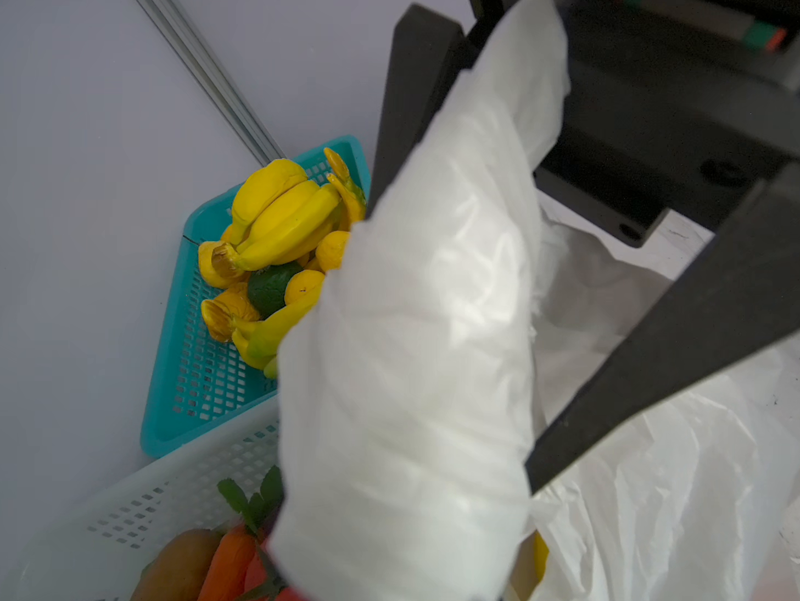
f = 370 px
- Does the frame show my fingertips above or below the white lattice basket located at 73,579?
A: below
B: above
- B
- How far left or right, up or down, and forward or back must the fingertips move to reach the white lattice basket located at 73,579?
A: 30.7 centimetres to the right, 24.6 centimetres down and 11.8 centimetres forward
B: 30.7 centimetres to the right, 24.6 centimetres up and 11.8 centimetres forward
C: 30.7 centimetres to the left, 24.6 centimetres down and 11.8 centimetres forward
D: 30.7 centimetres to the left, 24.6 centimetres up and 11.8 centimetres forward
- C
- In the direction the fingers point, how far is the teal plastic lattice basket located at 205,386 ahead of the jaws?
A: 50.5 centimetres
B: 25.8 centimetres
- B
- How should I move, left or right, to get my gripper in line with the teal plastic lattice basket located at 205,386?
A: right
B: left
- B
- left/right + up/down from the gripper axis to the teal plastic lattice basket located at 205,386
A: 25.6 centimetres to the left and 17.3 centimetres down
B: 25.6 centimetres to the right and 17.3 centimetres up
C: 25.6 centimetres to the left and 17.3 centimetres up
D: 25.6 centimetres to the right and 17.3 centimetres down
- A
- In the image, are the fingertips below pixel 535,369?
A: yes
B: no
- A
